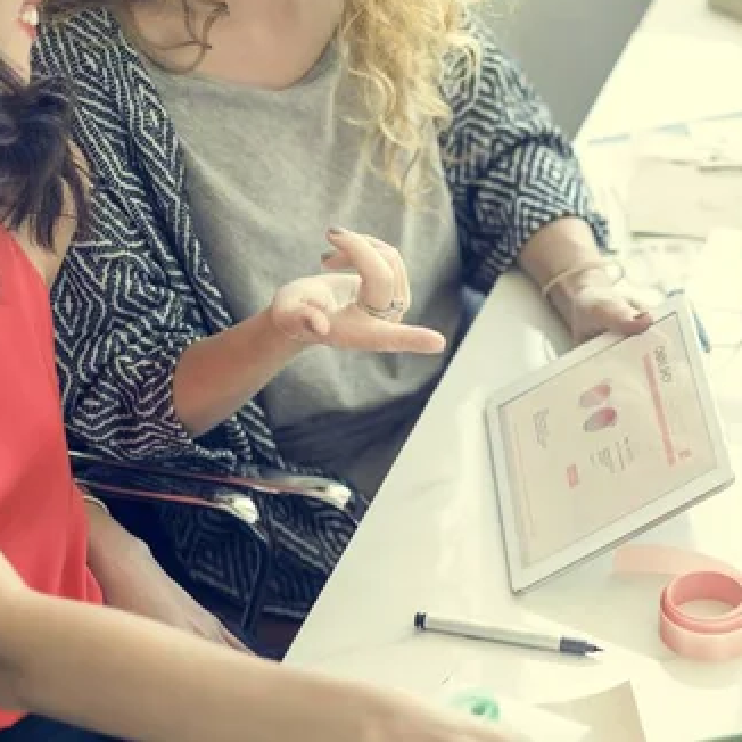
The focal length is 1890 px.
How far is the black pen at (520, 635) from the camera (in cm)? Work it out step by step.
Opposite edges: (414, 620), (601, 651)
Actual span across the line of sight ≈ 15.4 cm
Apparent span = √((601 - 414)² + (651 - 620)²) = 190 px
Depth = focal length × actual span / apparent span = 1890 × 15.4 / 190 = 153.2 cm
